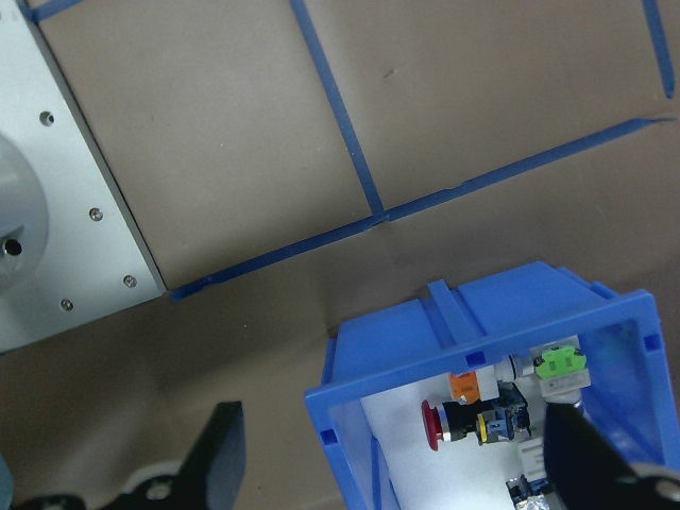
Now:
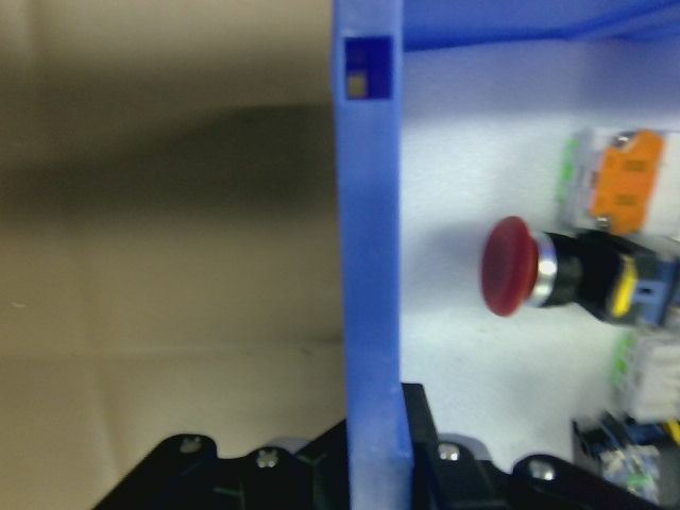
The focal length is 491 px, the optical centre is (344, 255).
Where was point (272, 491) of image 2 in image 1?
on the gripper
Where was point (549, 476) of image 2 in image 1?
on the gripper
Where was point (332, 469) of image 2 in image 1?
moved
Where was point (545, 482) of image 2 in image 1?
on the gripper
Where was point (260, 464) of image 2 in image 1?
on the gripper
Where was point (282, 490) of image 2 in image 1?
on the gripper
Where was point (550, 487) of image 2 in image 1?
on the gripper
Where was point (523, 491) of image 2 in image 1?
on the gripper
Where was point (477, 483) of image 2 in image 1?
on the gripper
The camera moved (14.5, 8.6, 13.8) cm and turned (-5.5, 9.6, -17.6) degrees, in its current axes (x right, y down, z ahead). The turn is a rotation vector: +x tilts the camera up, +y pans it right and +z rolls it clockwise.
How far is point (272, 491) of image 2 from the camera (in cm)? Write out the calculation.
Match in image 1: it moves with the camera, so can't triangulate
Depth ≈ 9.9 cm
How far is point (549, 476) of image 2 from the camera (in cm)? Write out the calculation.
Match in image 1: it moves with the camera, so can't triangulate
Depth ≈ 10.2 cm
